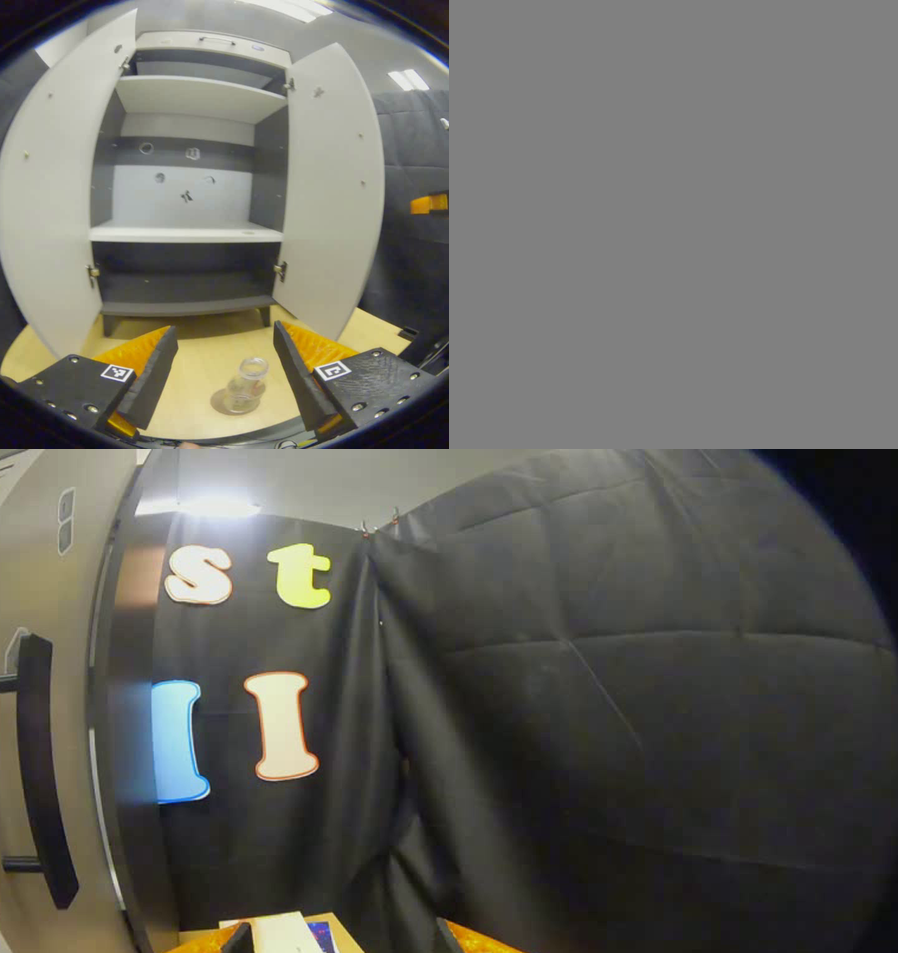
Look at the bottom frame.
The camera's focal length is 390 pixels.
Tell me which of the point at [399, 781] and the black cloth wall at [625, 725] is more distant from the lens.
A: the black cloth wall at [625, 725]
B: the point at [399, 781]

B

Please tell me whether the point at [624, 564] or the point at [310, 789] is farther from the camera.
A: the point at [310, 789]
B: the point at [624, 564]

A

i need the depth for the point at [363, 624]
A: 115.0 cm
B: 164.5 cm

A

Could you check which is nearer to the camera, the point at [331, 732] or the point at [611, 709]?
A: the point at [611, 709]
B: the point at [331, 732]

A

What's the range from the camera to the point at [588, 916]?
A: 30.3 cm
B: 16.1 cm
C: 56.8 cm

C

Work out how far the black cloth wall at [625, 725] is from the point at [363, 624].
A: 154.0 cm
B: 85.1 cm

B

